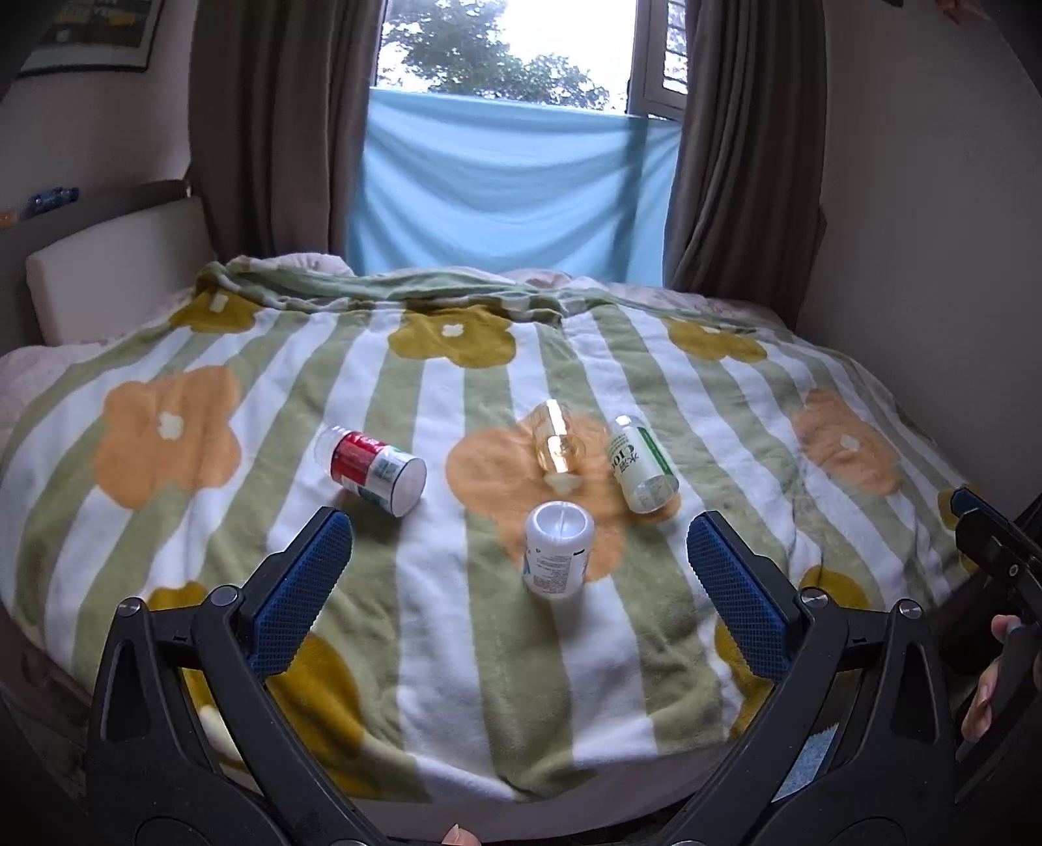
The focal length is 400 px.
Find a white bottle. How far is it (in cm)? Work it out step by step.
Location: (559, 530)
Edge pixels: (525, 548), (589, 551)
Apparent size = sqrt((589 - 525)^2 + (551 - 548)^2) = 64 px
True size ≈ 5.4 cm
Depth = focal length * true size / apparent size = 400 * 5.4 / 64 = 33.8 cm
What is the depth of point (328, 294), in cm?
81.3
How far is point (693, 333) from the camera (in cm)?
81.0
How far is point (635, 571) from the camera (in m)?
0.36
